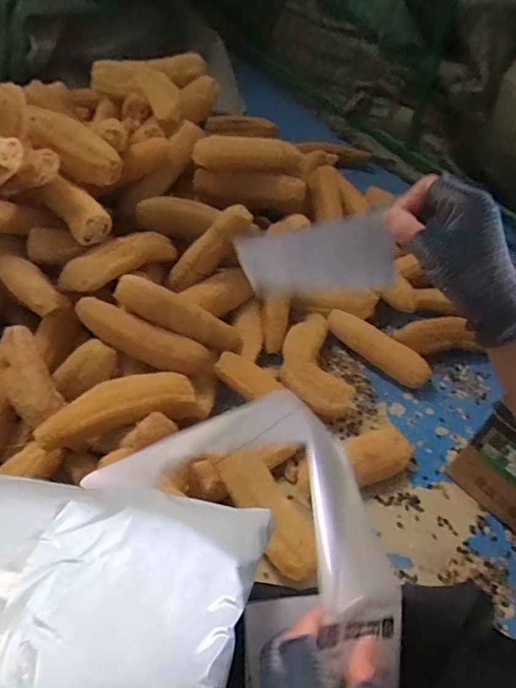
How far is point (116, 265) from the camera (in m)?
0.926
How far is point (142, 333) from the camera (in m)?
0.835
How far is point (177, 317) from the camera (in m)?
0.869
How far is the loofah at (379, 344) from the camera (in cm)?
103.8
